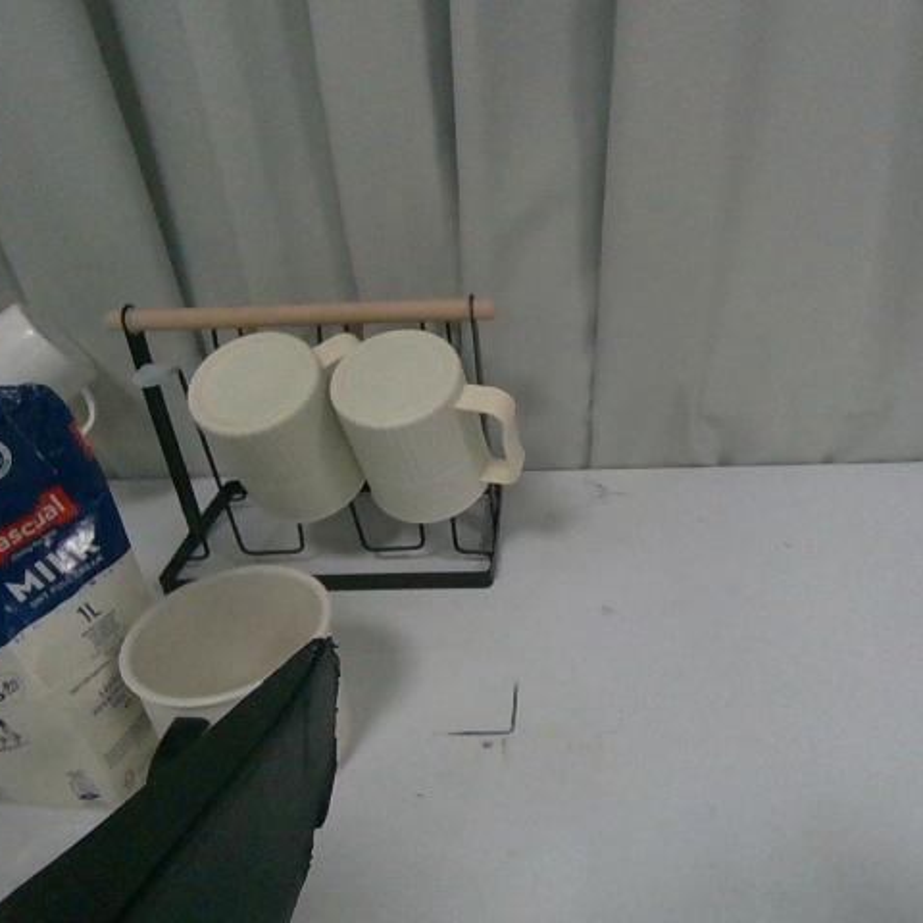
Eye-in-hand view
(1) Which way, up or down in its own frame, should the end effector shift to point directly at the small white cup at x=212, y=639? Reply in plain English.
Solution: Move the gripper down.
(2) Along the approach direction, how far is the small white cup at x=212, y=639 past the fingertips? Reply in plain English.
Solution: I'd say 23.2 cm.
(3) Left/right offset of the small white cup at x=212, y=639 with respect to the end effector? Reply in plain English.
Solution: It's 19.3 cm to the left.
